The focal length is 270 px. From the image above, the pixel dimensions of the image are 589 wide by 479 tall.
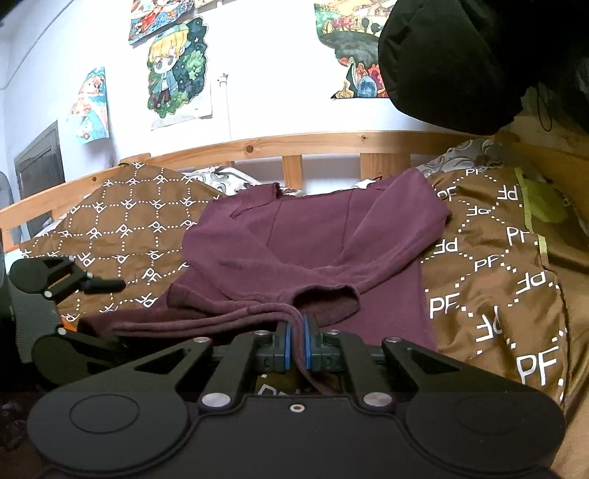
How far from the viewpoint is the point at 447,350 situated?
0.193m

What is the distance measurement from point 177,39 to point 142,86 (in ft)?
0.665

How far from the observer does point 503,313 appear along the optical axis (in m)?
0.172

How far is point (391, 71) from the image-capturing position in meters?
0.338

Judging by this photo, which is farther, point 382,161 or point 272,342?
point 382,161

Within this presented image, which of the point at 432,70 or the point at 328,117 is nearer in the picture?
the point at 432,70

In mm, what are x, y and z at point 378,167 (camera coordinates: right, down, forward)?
(183, -198, 591)

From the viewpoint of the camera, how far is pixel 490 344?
17.2 cm

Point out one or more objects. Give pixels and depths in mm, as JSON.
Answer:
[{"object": "brown bedspread", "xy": [490, 265], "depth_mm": 239}, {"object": "pale honey-coloured wooden rail", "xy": [258, 146], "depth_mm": 640}, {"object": "plain plum-purple sweater", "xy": [317, 236], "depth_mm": 413}]

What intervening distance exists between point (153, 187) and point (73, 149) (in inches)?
32.04

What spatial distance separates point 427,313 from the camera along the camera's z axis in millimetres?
237

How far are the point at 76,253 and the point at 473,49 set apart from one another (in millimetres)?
712

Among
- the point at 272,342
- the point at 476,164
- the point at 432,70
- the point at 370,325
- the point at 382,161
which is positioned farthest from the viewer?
the point at 382,161

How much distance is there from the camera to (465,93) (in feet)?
0.900

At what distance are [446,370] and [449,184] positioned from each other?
36.5 cm

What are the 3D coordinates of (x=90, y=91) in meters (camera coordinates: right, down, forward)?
(-0.748, -0.586, 0.642)

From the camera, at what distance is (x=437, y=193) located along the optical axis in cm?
36.4

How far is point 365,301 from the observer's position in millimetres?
273
